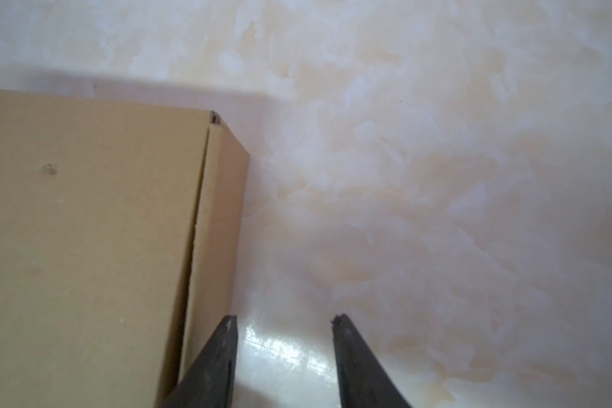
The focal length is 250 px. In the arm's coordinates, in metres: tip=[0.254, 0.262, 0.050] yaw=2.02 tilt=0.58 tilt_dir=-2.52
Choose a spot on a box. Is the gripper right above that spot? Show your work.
Box: at (89, 195)
Where the gripper would land: (289, 295)
Gap right in the image ≈ -0.073 m
Gap up in the image ≈ 0.049 m
Image right, in the arm's axes = (cos(yaw), sin(yaw)) = (cos(2.02), sin(2.02)) = (-0.434, 0.901)
Image up, in the arm's axes = (-sin(yaw), cos(yaw)) = (-0.901, -0.434)
Move = gap right · image right + gap up · image up = -0.073 · (-0.434, 0.901) + 0.049 · (-0.901, -0.434) = (-0.012, -0.087) m
New position = tip + move = (0.254, 0.262) + (-0.012, -0.087) = (0.242, 0.175) m
Length of the move = √((-0.012)² + (-0.087)²) = 0.088 m
Lined up (within 0.02 m)? 0.088 ≥ 0.02, so no
